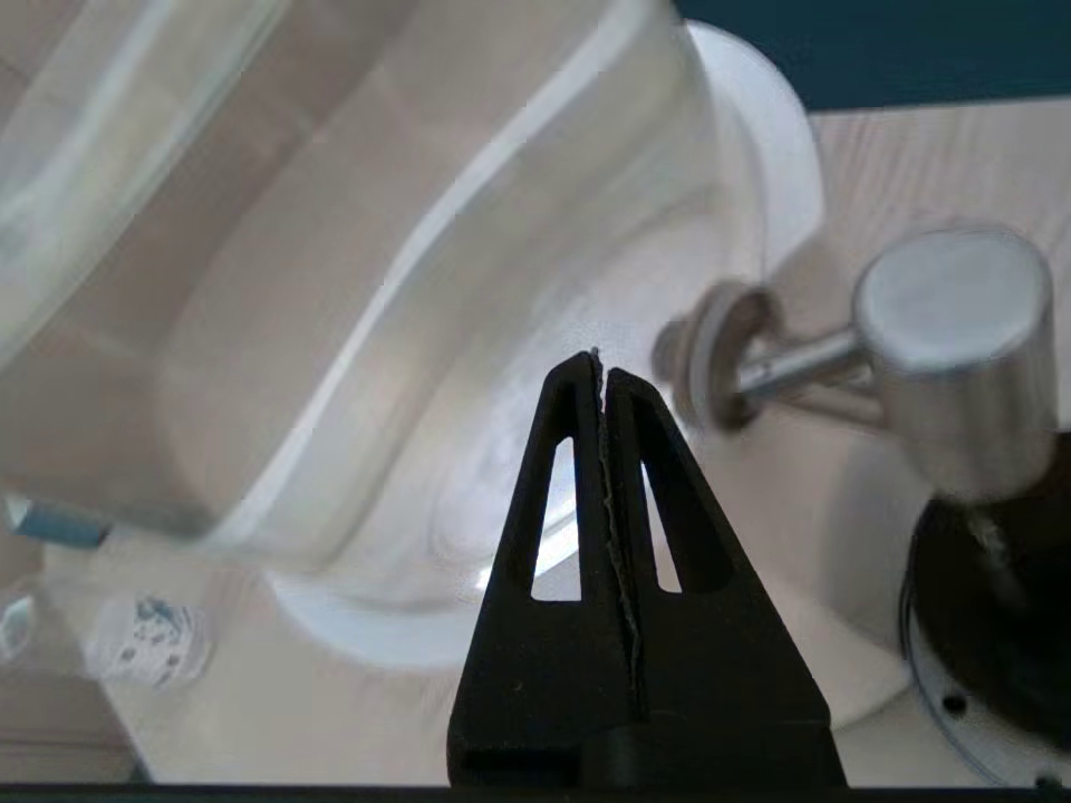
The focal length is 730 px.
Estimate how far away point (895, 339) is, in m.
0.102
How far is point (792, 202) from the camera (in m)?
0.166
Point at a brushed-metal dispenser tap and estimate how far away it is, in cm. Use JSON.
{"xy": [935, 371], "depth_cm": 10.0}
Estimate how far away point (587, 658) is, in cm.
7.9
